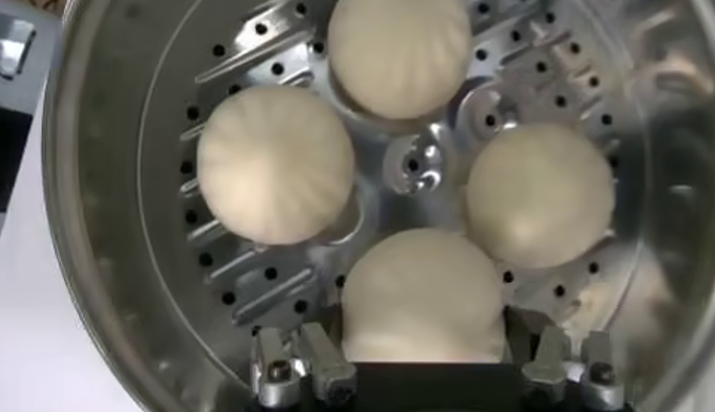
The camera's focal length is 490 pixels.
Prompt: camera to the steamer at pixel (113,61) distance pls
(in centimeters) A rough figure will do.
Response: approx. 21 centimeters

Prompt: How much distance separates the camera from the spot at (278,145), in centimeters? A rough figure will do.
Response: approx. 21 centimeters

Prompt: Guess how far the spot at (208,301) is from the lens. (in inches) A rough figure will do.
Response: approx. 10 inches

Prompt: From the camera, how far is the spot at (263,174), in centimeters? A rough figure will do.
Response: approx. 21 centimeters

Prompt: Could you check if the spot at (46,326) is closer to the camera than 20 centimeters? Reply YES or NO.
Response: NO

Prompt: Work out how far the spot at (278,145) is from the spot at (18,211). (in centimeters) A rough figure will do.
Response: approx. 29 centimeters

